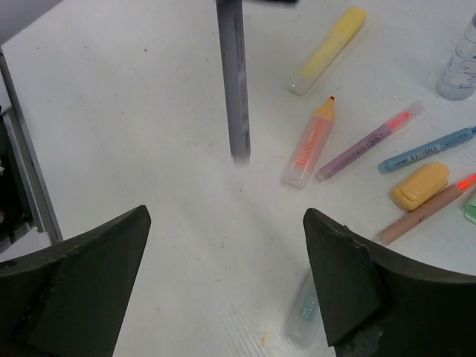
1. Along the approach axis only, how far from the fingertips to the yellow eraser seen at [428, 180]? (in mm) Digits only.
72
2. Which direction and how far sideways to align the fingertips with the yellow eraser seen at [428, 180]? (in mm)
163 to the right
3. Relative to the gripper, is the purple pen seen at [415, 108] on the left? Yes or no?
no
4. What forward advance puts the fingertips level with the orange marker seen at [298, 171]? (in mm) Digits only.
102
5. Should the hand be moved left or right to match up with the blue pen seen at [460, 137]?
right
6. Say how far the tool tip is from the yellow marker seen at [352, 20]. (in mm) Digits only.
288
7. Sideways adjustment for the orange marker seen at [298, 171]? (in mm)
63 to the right
